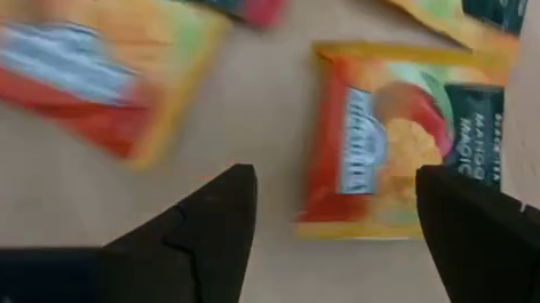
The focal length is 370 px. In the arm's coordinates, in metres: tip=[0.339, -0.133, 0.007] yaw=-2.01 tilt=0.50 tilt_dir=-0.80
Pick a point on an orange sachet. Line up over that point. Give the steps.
Orange sachet: at (407, 149)
Where the gripper would land: (334, 171)
Gap right in the picture ≈ 0.024 m
Gap up in the picture ≈ 0.007 m
Picture right, in the arm's axes = (cos(yaw), sin(yaw)) = (cos(-2.01), sin(-2.01)) = (-0.425, -0.905)
Picture up, in the arm's axes = (-sin(yaw), cos(yaw)) = (0.905, -0.425)
Move = gap right × picture right + gap up × picture up = 0.024 × (-0.425, -0.905) + 0.007 × (0.905, -0.425) = (-0.004, -0.025) m
Goal = tip + move = (0.339, -0.133) + (-0.004, -0.025) = (0.335, -0.158) m
Distance to move = √((-0.004)² + (-0.025)²) = 0.025 m
Lined up already (within 0.02 m)? 0.025 ≥ 0.02, so no
